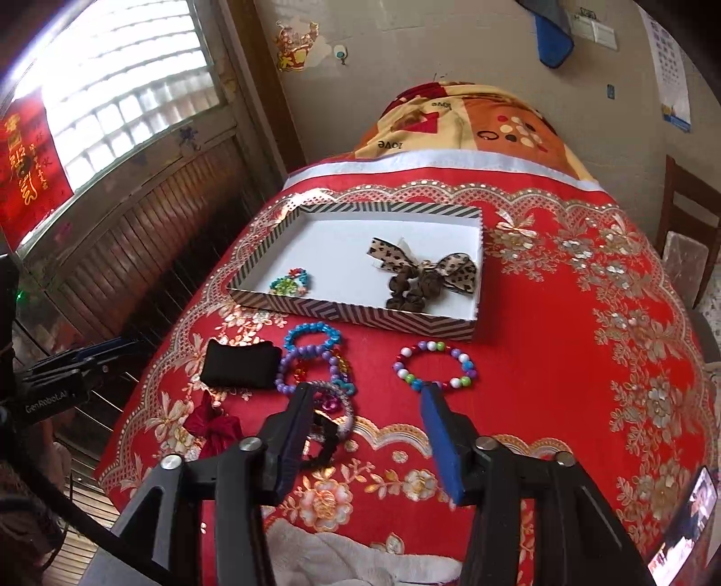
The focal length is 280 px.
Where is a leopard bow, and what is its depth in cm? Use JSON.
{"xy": [456, 267], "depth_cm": 29.2}
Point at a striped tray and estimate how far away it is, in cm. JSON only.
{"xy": [434, 326], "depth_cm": 26.8}
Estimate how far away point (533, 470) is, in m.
0.063
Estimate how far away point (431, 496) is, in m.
0.187
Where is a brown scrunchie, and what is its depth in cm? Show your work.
Pixel: (409, 295)
Edges: (388, 285), (439, 293)
Apparent size = √((439 - 388)² + (293 - 285)²) = 52 px
Actual size ≈ 6.0 cm
Depth = focal length · actual size / apparent size = 280 · 6.0 / 52 = 32.3 cm
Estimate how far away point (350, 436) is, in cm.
23.5
